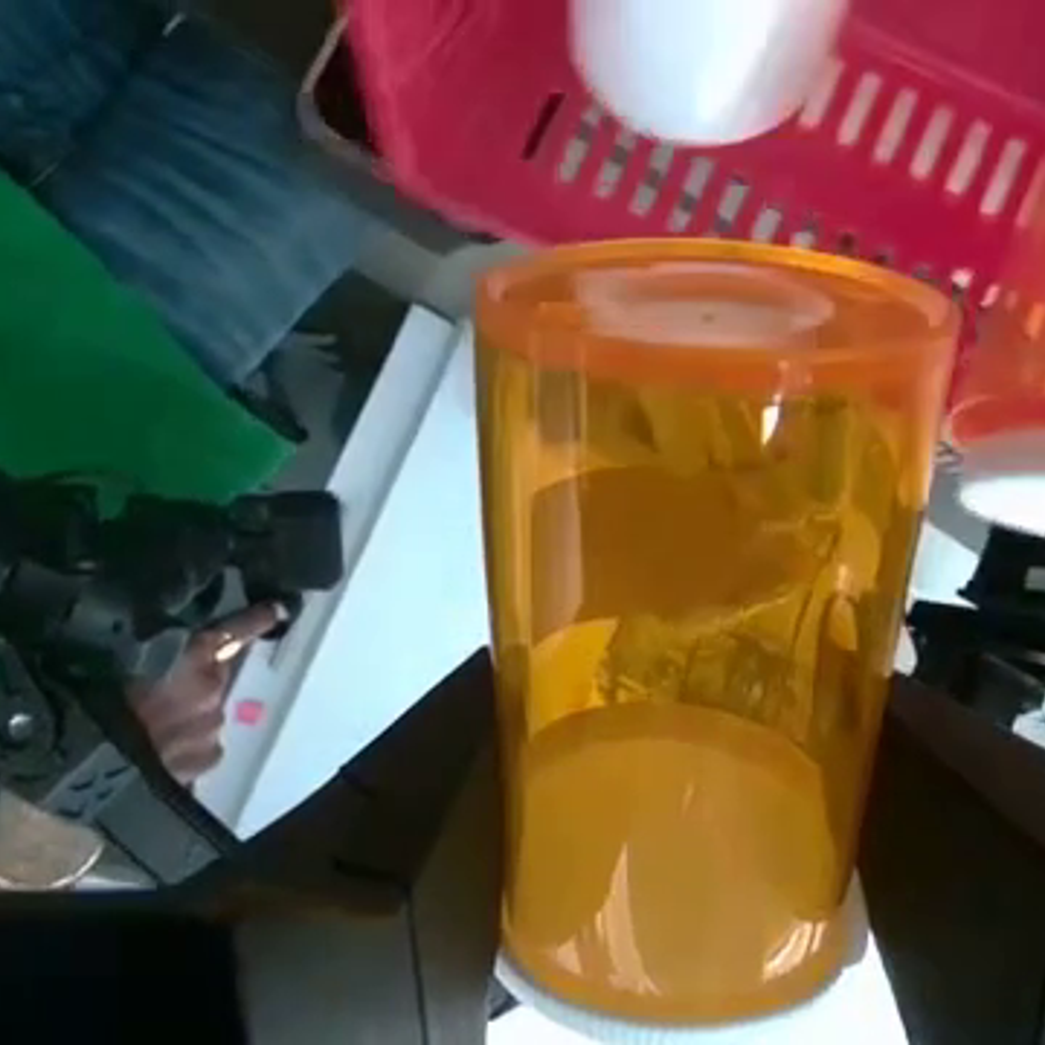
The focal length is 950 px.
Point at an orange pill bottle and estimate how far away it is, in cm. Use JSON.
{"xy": [701, 608], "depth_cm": 7.6}
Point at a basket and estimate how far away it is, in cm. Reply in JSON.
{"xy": [927, 146], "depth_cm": 15.6}
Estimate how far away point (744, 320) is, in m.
0.075
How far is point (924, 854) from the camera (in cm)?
7.9
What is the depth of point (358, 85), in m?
0.165
